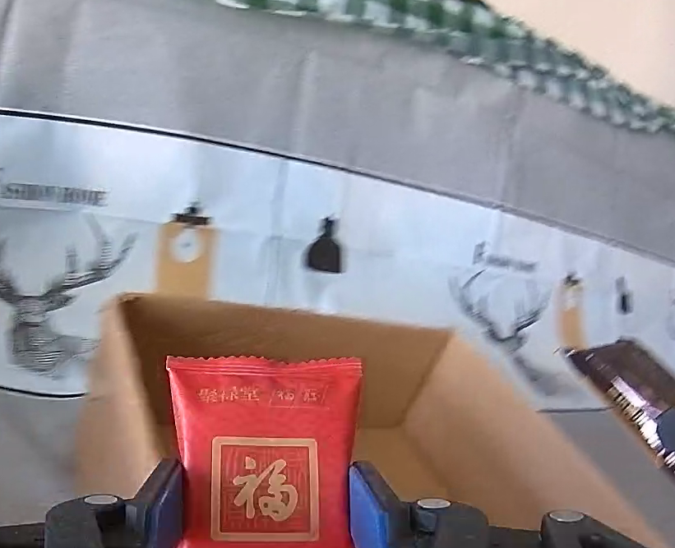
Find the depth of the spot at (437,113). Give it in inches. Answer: About 30.3in from the camera.
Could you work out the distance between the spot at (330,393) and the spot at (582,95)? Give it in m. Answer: It comes to 0.920m.
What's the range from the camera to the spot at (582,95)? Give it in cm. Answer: Its depth is about 91.4cm.
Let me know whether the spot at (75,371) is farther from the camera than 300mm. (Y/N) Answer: Y.
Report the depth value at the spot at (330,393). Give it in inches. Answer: Roughly 6.1in.
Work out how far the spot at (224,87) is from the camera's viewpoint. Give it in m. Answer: Close to 0.613m.
